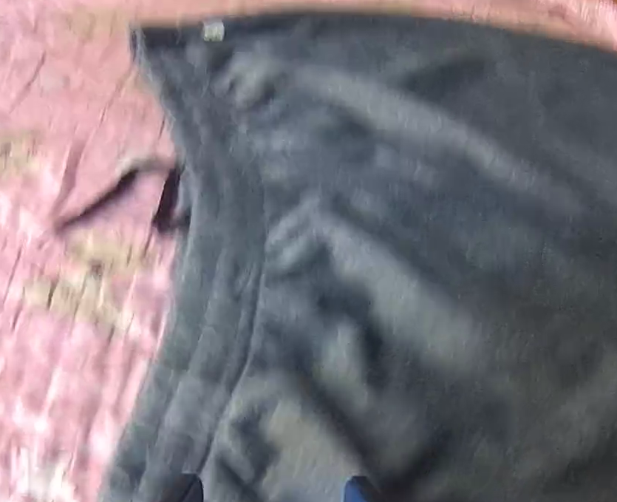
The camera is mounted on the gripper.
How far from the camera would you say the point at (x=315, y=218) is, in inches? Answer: Relative to the camera, the point at (x=315, y=218) sits at a depth of 10.6 inches.
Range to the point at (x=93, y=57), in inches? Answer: The depth of the point at (x=93, y=57) is 15.2 inches.
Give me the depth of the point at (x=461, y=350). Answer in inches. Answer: The range from the camera to the point at (x=461, y=350) is 9.1 inches.
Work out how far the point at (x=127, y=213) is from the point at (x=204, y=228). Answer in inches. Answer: The point at (x=204, y=228) lies at a distance from the point at (x=127, y=213) of about 2.0 inches.
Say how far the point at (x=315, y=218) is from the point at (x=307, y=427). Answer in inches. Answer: In the real scene, the point at (x=315, y=218) and the point at (x=307, y=427) are separated by 4.2 inches, point to point.
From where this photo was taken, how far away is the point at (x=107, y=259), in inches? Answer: The point at (x=107, y=259) lies at roughly 10.0 inches from the camera.
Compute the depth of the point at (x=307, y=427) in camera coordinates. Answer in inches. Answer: Along the camera's viewing axis, the point at (x=307, y=427) is 7.9 inches out.
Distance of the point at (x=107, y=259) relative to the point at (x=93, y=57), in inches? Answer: Going straight from the point at (x=93, y=57) to the point at (x=107, y=259) covers 8.5 inches.
